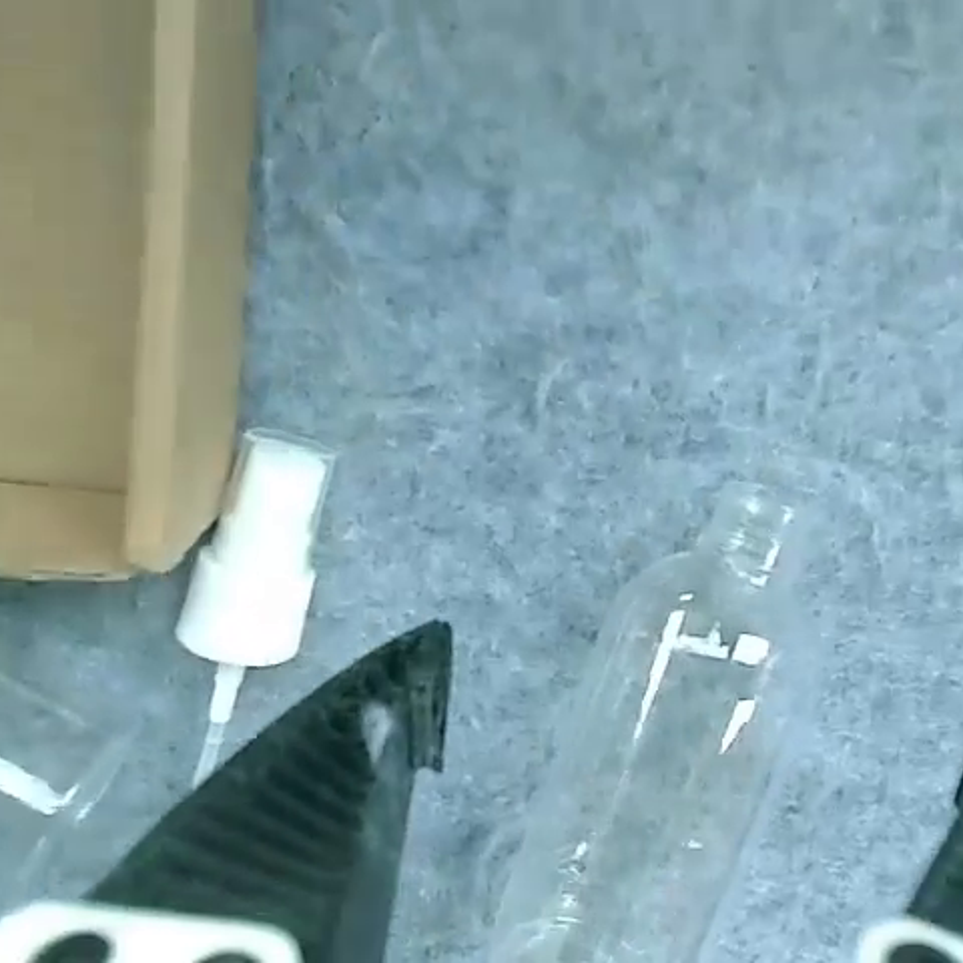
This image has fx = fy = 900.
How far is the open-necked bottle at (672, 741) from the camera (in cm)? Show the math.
Physical size ≈ 4.8 cm
Endpoints: (561, 703), (770, 776)
Apparent size = √((770 − 561)² + (776 − 703)²) = 221 px
Distance = focal length × physical size ÷ apparent size = 900 × 4.8 ÷ 221 = 19.5 cm
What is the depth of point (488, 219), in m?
0.169
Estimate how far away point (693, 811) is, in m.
0.195
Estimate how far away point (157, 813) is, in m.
0.194
